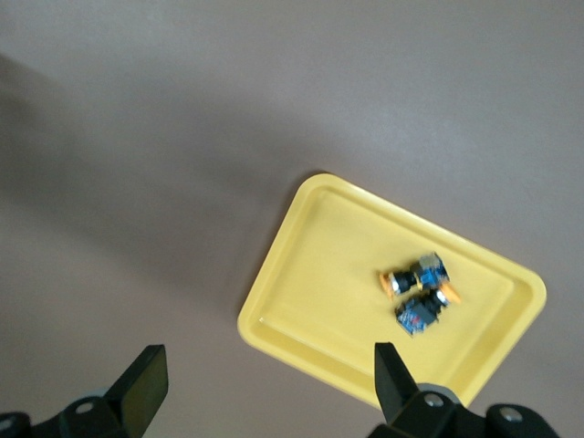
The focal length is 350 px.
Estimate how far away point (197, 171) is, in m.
0.475
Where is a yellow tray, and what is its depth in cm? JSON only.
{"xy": [317, 310], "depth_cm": 50.0}
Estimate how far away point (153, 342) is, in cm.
54.9
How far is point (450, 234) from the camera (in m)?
0.429
